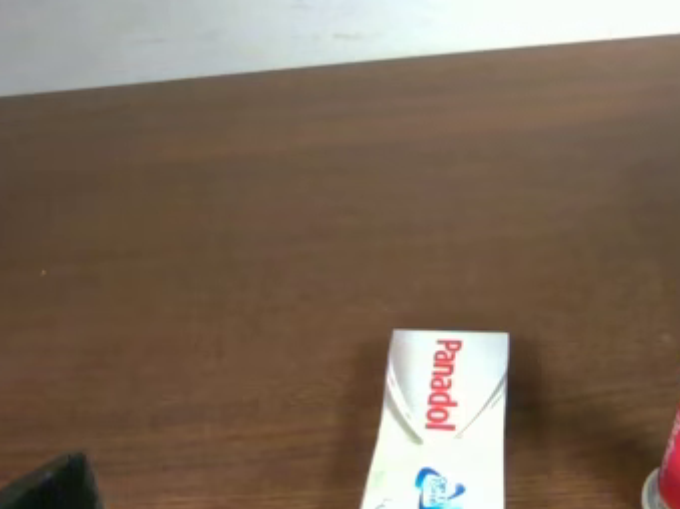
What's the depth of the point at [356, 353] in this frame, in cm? 31.4 cm
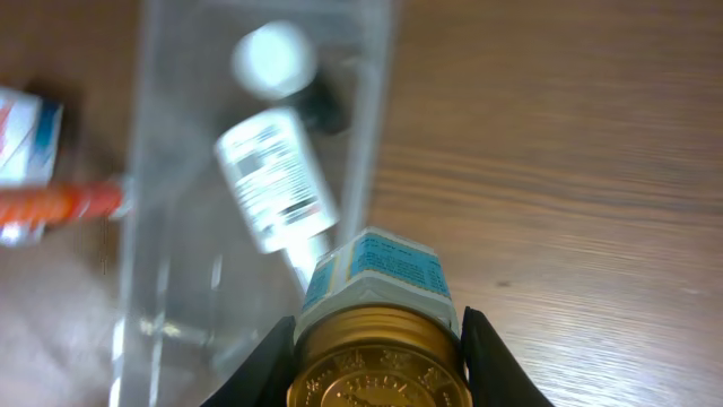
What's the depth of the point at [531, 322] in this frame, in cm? 27.8 cm
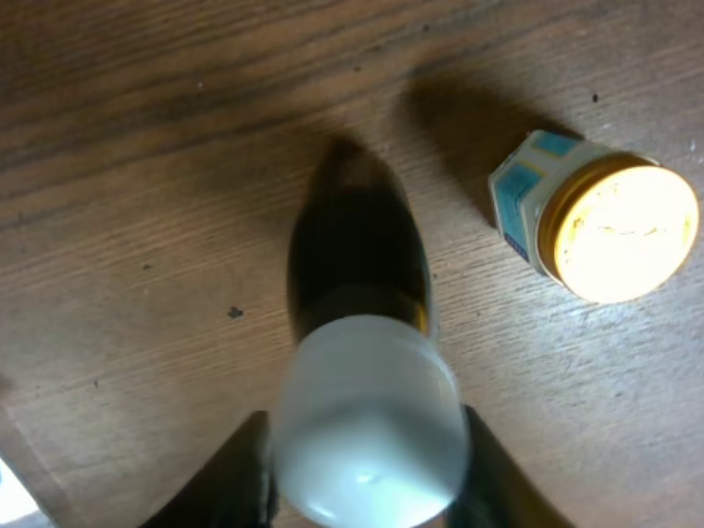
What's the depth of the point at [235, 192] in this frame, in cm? 16.4 cm
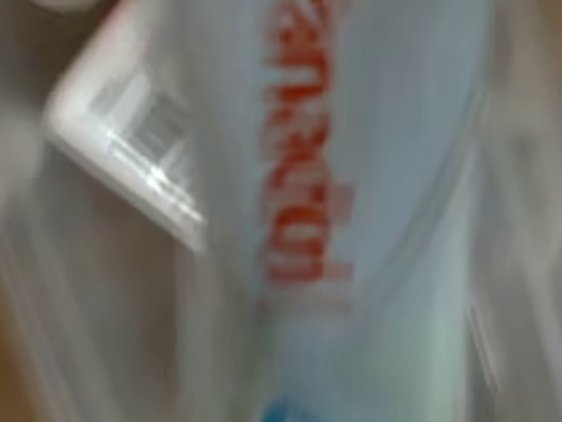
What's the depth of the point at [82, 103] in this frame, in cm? 25.4 cm
